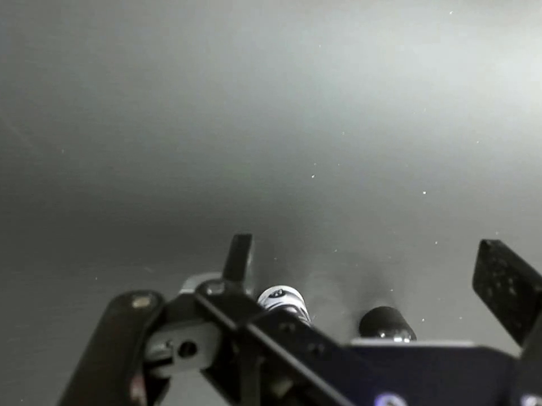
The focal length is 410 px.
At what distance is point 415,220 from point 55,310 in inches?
15.16

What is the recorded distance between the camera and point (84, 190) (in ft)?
1.324

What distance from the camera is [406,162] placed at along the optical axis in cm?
42.2

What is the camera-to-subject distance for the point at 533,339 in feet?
0.286

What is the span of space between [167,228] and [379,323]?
24.2cm

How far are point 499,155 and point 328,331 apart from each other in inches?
10.46

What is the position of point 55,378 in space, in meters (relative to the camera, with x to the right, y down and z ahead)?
(-0.230, 0.188, 0.452)

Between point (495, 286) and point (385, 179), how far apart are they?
0.291 m

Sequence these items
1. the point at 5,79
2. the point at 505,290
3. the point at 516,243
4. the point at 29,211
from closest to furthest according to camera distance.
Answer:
1. the point at 505,290
2. the point at 5,79
3. the point at 29,211
4. the point at 516,243

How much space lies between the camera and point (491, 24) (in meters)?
0.395

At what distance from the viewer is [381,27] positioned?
388 mm

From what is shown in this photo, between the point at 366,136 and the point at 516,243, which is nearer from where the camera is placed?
the point at 366,136

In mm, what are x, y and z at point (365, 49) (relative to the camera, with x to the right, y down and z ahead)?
(90, -146, 392)

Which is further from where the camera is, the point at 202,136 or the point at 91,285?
the point at 91,285

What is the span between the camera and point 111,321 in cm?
10.1

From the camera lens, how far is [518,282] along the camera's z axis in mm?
127

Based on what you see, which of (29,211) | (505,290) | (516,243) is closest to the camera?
(505,290)

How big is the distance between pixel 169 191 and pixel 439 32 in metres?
0.304

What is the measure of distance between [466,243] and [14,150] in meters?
0.463

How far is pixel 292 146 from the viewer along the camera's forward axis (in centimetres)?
40.9

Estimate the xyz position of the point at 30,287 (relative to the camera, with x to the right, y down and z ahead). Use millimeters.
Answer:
(-239, 84, 424)

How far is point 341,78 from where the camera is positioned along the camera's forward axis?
0.396 m

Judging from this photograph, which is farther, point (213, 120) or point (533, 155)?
point (533, 155)
